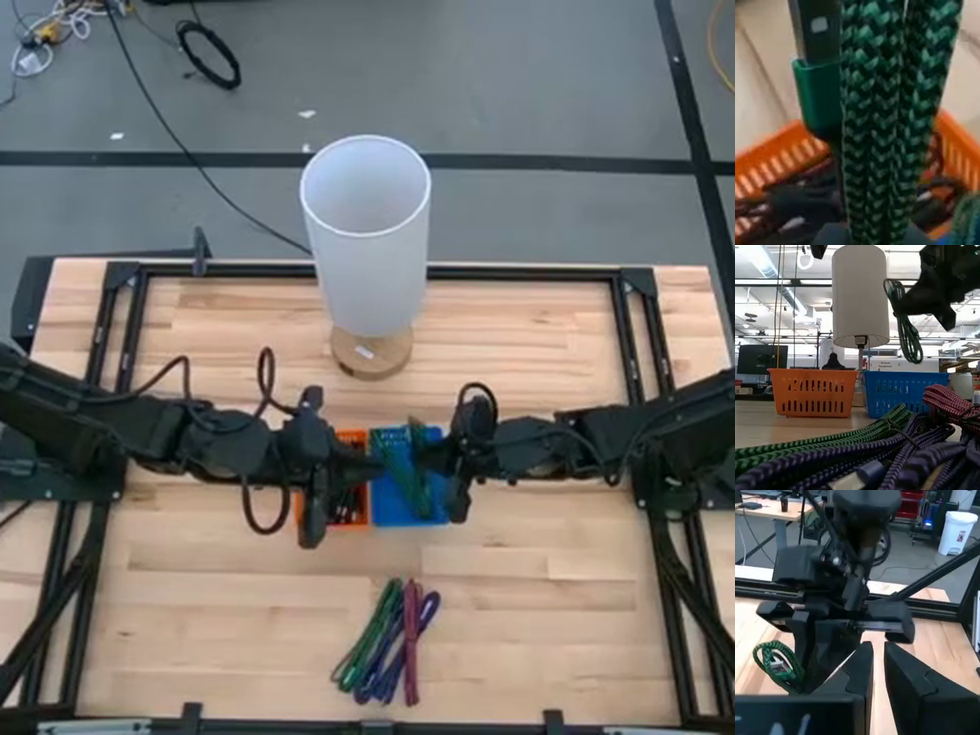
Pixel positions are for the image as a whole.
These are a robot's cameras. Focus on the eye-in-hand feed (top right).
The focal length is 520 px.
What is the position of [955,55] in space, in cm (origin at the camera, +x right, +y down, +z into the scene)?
(6.9, -4.8, 39.0)

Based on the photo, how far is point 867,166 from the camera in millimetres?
80

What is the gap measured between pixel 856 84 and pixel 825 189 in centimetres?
19.7

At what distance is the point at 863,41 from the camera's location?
74mm

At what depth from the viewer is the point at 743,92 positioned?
1.417 feet

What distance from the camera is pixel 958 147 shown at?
262 mm

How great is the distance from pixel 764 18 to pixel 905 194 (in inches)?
17.60

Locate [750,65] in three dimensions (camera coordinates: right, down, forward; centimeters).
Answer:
(-9.5, -5.0, 45.6)

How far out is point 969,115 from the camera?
34.6 centimetres

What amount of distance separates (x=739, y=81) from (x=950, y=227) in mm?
274

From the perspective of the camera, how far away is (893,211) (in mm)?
82

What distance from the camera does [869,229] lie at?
8.4 centimetres

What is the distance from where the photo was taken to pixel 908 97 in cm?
7.6

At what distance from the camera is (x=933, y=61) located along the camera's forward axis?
0.075 metres

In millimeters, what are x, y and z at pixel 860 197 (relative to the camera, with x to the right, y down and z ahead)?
(0, 12, 82)
